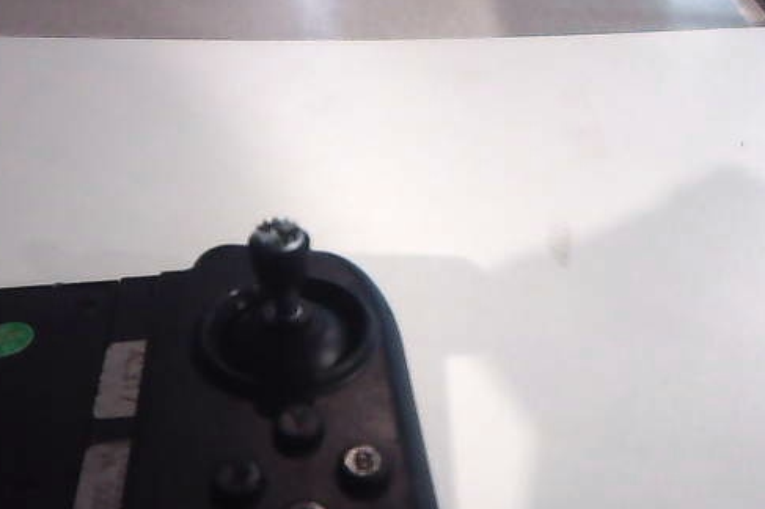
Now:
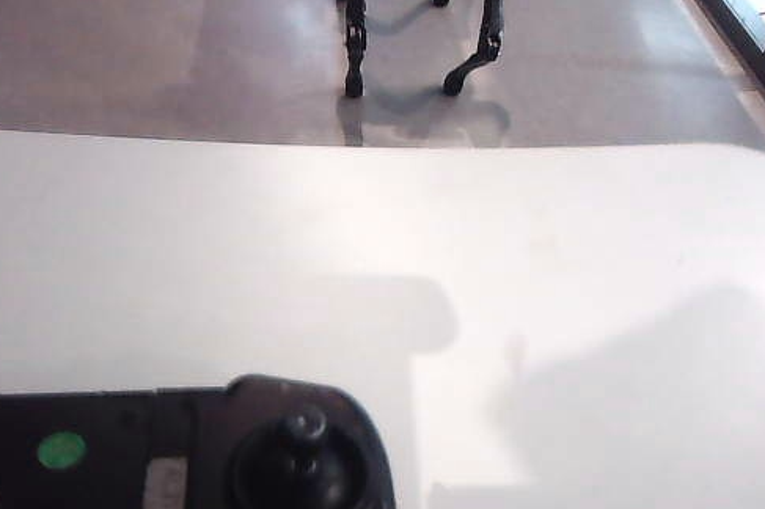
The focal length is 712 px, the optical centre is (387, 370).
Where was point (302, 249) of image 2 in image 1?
[296, 142]
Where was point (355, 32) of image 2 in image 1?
out of view
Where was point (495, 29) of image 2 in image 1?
out of view
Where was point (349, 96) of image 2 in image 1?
hidden
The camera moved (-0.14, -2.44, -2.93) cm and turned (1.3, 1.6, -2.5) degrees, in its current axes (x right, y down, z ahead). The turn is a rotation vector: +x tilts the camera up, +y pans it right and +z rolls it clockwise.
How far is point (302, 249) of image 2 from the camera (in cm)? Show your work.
Match in image 1: (296, 142)
Lens distortion: small
Without the rotation = (296, 142) rotated by (-1.3, -1.6, 2.5) degrees = (286, 155)
Parallax in y = 155 - 249 = -94 px
Pixels from centre = 155 - 370 = -215 px
Depth = (focal length * move down - pixels from centre * move ahead) / parallax = (712 * (-2.44) - (-215) * (-2.93)) / (-94) = (-1737.28 - 629.95) / (-94) = -2367.23 / (-94) = 25.2 cm
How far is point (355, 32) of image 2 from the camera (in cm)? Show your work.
Match in image 1: out of view, so can't triangulate
Estimated depth ≈ 130.9 cm
